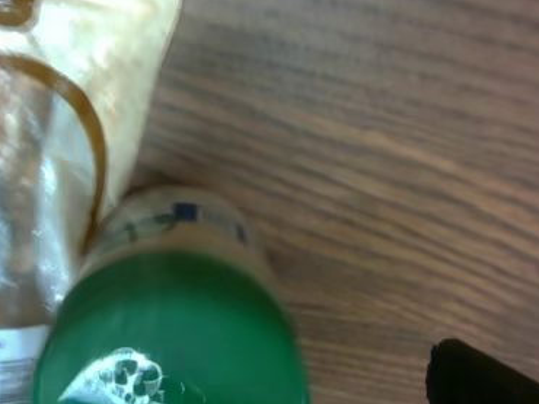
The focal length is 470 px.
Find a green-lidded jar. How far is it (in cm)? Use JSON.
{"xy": [171, 374], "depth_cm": 9.2}
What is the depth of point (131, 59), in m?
0.164
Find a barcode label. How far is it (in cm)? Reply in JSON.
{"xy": [12, 371], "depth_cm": 16.7}
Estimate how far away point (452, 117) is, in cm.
17.7
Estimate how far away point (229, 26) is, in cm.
16.9
